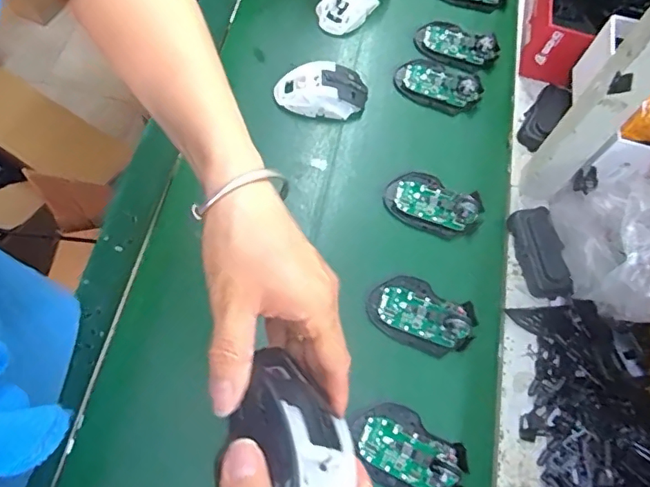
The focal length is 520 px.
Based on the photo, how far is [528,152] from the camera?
0.67 metres

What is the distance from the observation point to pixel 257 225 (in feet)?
0.86

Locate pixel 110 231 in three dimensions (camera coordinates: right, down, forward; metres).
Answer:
(-0.240, -0.013, 0.583)

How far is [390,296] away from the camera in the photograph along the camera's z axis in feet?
1.88

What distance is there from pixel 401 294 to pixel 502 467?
0.20 m

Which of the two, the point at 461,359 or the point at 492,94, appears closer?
the point at 461,359

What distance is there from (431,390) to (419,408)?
2.3cm

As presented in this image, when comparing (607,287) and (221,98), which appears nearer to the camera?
(221,98)

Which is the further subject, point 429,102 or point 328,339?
point 429,102

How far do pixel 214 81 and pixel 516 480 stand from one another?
1.513 ft

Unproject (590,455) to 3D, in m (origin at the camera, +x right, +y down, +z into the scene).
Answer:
(0.261, 0.209, 0.515)

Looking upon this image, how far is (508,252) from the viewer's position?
61.5 cm

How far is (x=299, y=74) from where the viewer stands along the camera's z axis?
66.4cm

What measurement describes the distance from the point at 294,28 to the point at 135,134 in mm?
1003

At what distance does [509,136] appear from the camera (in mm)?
694

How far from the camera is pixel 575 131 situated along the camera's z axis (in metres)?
0.53

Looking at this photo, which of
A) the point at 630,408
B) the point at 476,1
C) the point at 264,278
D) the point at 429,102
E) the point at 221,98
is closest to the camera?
the point at 264,278

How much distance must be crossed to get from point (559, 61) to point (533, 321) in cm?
35.4

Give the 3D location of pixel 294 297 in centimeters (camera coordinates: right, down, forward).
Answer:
(-1.4, 2.6, 25.2)

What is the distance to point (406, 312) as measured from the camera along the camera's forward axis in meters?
0.56

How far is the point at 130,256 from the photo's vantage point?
1.888ft

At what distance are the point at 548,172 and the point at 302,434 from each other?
0.48 m

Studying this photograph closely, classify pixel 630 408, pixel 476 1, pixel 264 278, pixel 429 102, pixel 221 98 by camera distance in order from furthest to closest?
pixel 476 1, pixel 429 102, pixel 630 408, pixel 221 98, pixel 264 278
